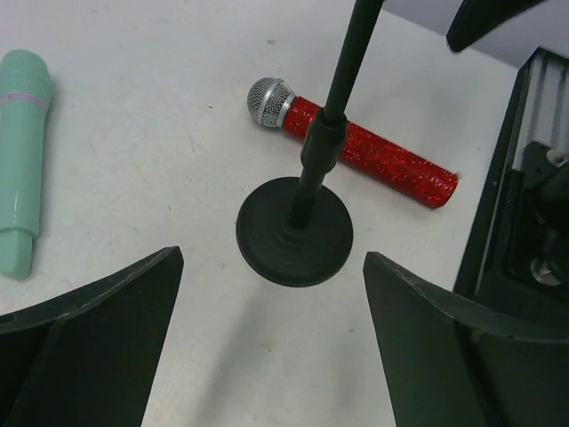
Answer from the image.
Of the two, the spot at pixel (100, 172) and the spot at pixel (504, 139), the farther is the spot at pixel (504, 139).
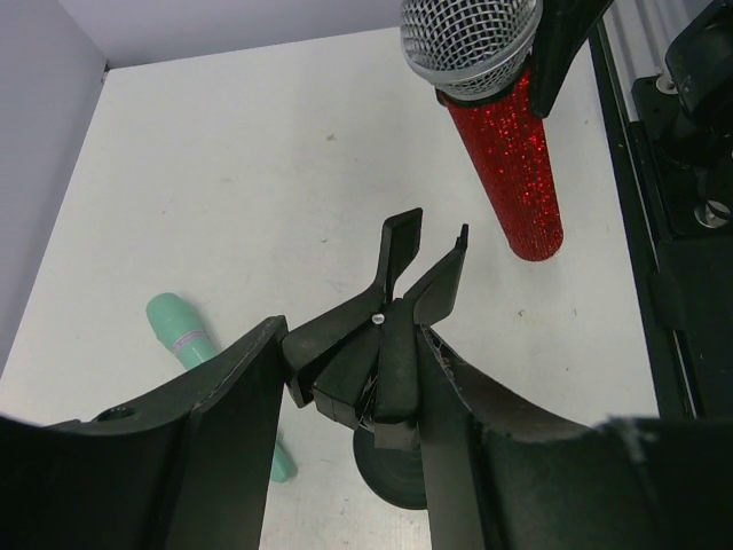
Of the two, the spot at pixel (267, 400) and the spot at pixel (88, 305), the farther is the spot at pixel (88, 305).
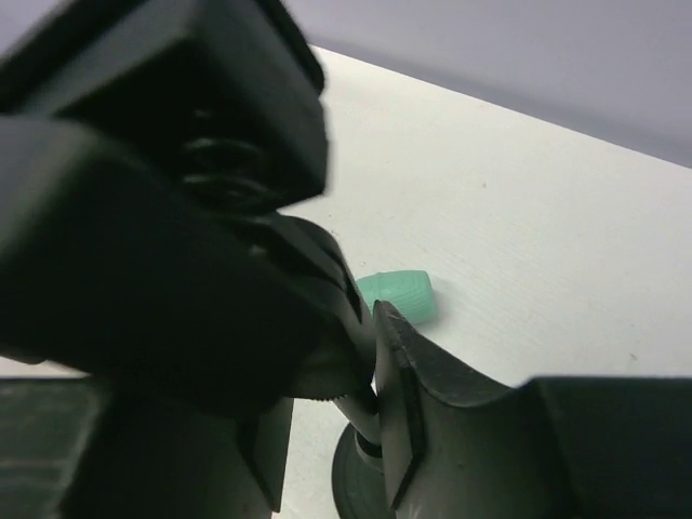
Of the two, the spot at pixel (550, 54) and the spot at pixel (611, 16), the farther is the spot at pixel (550, 54).
